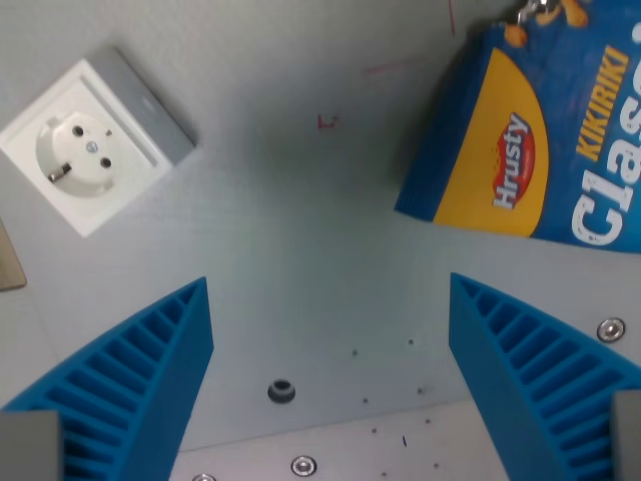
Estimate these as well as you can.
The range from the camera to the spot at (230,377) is 15 inches.
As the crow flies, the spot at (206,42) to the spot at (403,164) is 5 inches.
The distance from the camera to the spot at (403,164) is 13 inches.
